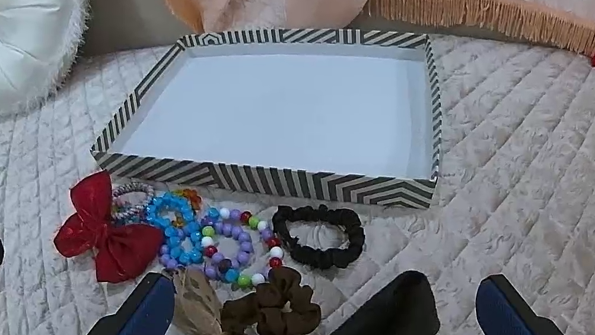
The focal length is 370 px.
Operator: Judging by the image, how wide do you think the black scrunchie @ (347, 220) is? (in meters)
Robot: Approx. 0.061 m
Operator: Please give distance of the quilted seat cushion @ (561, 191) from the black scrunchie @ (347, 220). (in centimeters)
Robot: Approx. 19.8 cm
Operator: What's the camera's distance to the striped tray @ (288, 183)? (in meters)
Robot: Approx. 0.287 m
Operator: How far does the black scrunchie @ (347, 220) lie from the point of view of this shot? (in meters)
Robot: Approx. 0.267 m
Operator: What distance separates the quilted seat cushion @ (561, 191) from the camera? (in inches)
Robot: Approx. 10.9 in
